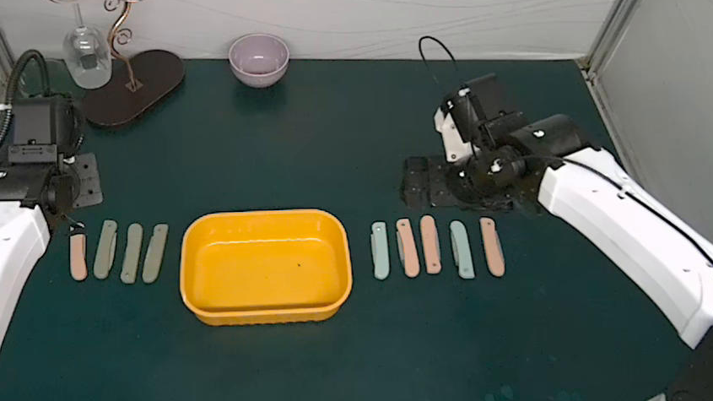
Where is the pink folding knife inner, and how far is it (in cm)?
(409, 251), 96.9 cm
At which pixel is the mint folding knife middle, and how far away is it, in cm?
(463, 258), 96.5 cm
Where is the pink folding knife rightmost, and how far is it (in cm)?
(432, 250), 97.3 cm
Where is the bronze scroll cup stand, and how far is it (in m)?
(143, 84), 1.181 m
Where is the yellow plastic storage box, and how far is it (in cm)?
(240, 267), 96.0 cm
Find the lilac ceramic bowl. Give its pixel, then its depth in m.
(258, 60), 1.205 m
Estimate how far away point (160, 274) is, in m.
0.947
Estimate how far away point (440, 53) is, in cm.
68.9
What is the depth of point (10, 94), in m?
0.644
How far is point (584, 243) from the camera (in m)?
0.560
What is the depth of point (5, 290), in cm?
49.8
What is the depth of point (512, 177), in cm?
59.4
